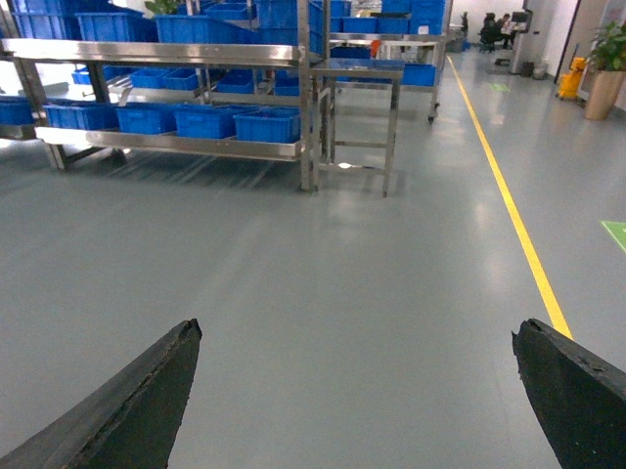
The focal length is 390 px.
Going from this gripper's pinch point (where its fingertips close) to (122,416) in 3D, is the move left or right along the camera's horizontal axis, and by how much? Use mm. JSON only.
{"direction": "left", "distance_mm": 43}

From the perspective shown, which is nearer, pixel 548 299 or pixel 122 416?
pixel 122 416

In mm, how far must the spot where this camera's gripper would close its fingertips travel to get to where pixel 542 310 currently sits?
1819

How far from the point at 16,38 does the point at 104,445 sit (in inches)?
132.46

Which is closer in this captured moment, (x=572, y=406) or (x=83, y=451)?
(x=83, y=451)

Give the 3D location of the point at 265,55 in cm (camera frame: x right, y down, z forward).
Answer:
(-29.3, -103.7, 215.0)

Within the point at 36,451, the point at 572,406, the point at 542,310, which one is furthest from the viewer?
the point at 542,310

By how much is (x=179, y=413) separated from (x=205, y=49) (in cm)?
248.2

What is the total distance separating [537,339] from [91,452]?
0.300ft

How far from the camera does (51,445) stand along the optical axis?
0.061 metres

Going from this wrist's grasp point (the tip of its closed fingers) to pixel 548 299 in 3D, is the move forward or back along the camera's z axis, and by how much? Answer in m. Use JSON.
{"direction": "forward", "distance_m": 1.607}

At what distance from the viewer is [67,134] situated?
268.3cm

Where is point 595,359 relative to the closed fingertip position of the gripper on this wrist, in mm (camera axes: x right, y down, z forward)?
(53, 3, -13)

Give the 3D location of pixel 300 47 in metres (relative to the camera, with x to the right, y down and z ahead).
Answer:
(-0.102, -1.111, 2.211)

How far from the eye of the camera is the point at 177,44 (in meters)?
2.237

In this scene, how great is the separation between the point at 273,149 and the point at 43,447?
2464 mm

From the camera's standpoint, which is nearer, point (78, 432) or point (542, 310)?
point (78, 432)

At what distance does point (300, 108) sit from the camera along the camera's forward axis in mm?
2397

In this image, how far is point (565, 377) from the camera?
0.081 m

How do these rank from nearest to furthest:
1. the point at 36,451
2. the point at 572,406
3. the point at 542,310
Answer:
the point at 36,451, the point at 572,406, the point at 542,310

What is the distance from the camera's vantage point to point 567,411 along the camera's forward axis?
81 mm

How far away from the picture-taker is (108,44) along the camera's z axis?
2.302 metres

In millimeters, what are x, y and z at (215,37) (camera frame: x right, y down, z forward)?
(-609, -1220, 2310)

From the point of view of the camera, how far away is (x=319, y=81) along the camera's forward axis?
2372mm

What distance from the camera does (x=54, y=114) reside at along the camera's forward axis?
2.662m
